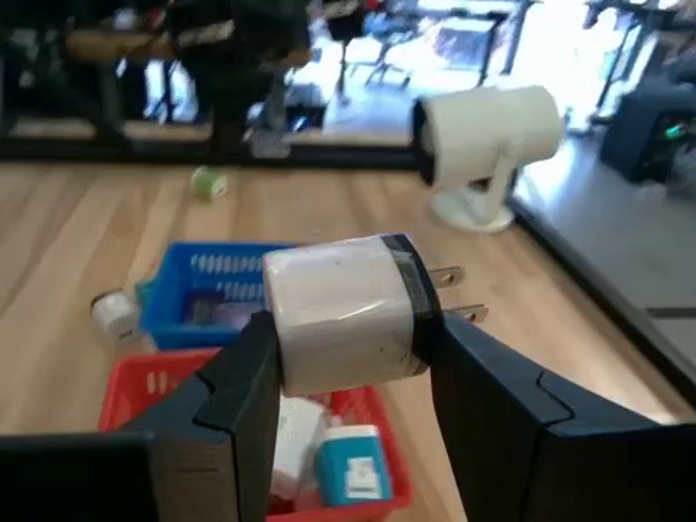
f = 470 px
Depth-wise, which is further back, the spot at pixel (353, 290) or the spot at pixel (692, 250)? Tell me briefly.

The spot at pixel (692, 250).

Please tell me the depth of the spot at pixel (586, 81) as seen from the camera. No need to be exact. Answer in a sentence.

The depth is 12ft.

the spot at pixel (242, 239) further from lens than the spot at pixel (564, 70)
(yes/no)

No.

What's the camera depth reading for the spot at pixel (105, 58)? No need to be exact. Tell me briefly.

5ft.

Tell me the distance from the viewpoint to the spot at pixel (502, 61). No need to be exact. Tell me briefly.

13ft from the camera.

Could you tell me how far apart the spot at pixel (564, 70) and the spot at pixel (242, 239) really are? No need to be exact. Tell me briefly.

~13ft

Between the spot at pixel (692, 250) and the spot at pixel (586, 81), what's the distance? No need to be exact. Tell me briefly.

approx 6ft

